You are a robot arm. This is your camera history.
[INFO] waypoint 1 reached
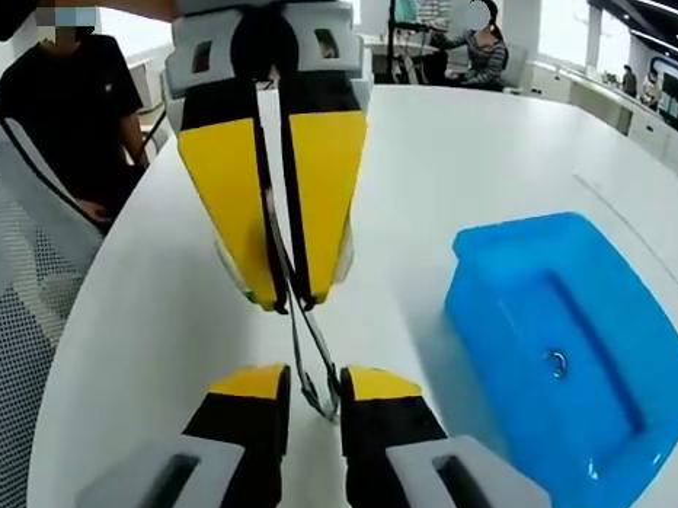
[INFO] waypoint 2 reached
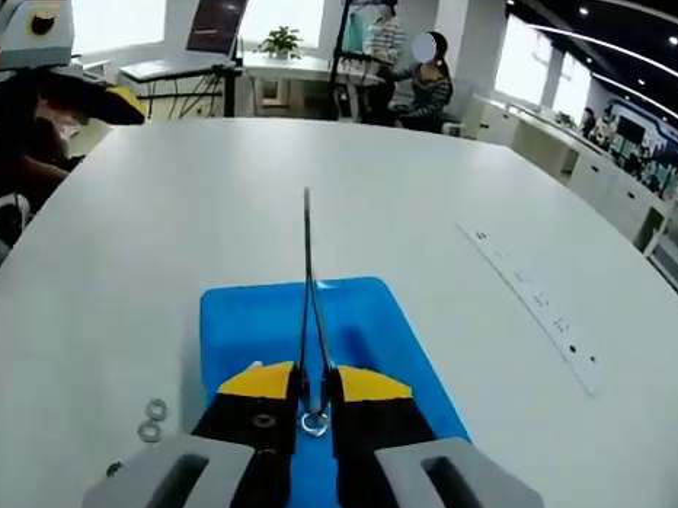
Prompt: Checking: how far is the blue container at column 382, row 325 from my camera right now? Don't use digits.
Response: Two hundred three millimetres

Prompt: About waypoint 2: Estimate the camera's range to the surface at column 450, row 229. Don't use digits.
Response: Three hundred ninety millimetres

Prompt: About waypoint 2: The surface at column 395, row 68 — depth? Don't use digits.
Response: Two thousand twenty-two millimetres

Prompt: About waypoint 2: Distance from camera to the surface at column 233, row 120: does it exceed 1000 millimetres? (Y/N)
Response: N

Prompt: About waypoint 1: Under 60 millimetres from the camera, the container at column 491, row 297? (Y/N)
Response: N

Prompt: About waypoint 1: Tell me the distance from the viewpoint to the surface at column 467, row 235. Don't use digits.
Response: One hundred fifty-three millimetres

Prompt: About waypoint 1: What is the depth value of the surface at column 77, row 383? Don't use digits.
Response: One hundred twenty-four millimetres

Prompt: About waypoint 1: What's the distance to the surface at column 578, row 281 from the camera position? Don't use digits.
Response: One hundred seventy-three millimetres

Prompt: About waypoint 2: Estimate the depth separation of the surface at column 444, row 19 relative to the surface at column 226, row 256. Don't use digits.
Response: Two thousand eight hundred eighty-nine millimetres

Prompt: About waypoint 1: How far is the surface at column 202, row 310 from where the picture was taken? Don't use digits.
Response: One hundred seventy-seven millimetres

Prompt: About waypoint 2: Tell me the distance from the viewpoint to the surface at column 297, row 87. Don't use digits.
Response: Two thousand four hundred eighty-three millimetres

